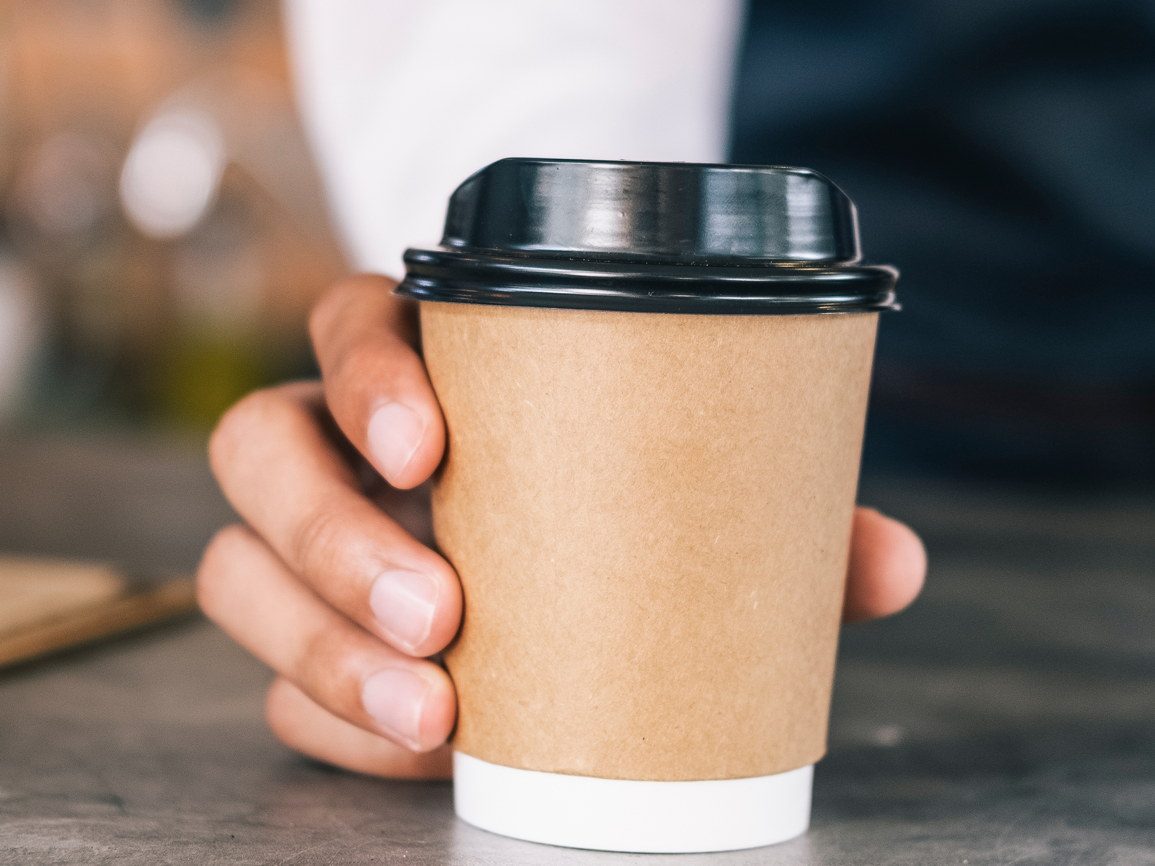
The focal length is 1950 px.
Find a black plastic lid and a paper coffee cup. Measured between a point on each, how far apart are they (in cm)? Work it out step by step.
Black plastic lid: at (650, 242), depth ~ 33.3 cm
Paper coffee cup: at (645, 491), depth ~ 34.8 cm
Gap across the image ~ 4.3 cm
Depth gap = 34.8 - 33.3 = 1.5 cm
Distance = sqrt(gap across the image**2 + depth gap**2) = sqrt(4.3**2 + 1.5**2) = 4.6 cm
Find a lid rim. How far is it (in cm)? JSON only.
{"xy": [645, 286], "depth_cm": 33.3}
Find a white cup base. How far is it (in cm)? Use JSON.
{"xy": [633, 808], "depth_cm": 36.4}
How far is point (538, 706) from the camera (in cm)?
36.2
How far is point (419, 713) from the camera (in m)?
0.375
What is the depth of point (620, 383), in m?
0.344
